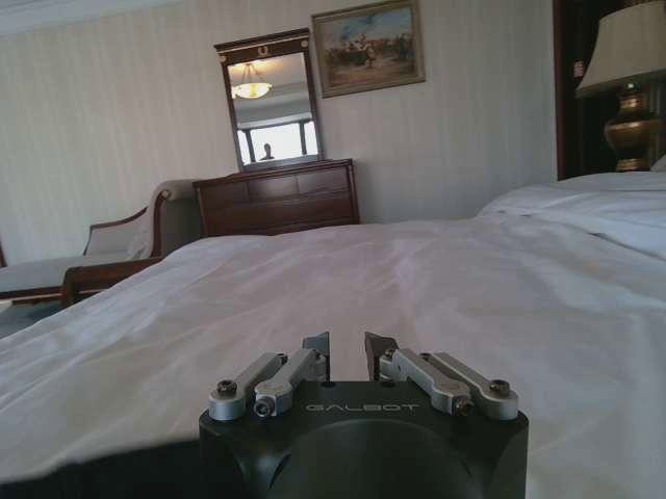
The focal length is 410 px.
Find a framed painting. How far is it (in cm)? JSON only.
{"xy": [368, 47], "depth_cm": 303.7}
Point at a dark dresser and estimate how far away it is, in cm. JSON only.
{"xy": [275, 198], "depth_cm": 286.1}
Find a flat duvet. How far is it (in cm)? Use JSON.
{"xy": [416, 281], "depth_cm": 60.6}
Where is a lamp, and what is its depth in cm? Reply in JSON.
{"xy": [629, 82], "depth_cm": 175.7}
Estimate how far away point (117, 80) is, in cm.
325.1
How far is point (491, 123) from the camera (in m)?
3.080
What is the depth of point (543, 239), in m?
0.778
